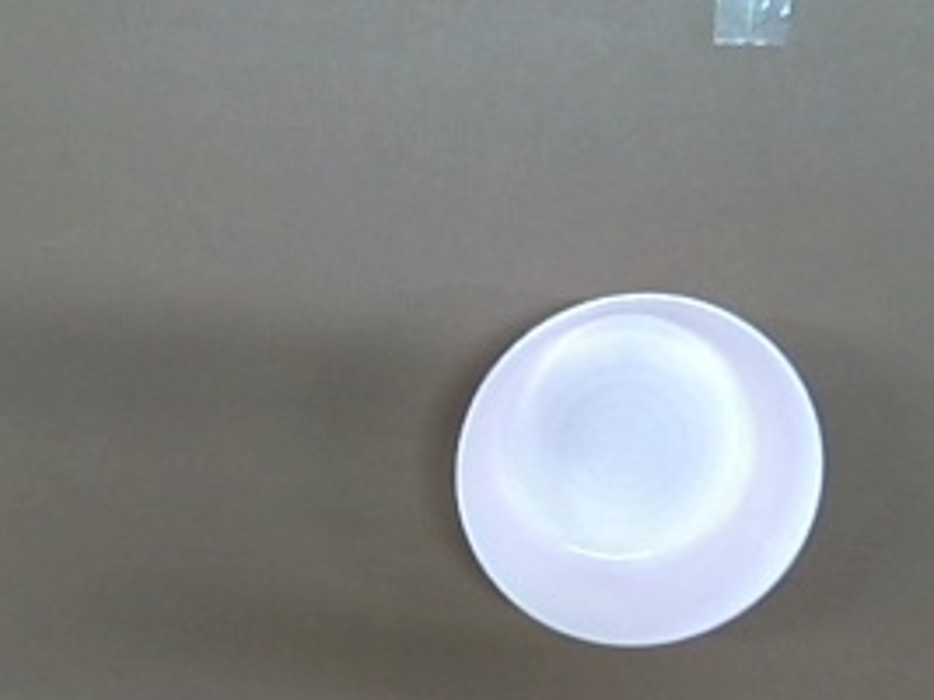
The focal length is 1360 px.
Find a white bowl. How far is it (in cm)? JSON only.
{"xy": [641, 446], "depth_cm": 48.3}
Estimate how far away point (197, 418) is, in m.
0.49
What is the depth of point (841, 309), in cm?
47.0
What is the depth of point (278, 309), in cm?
47.6
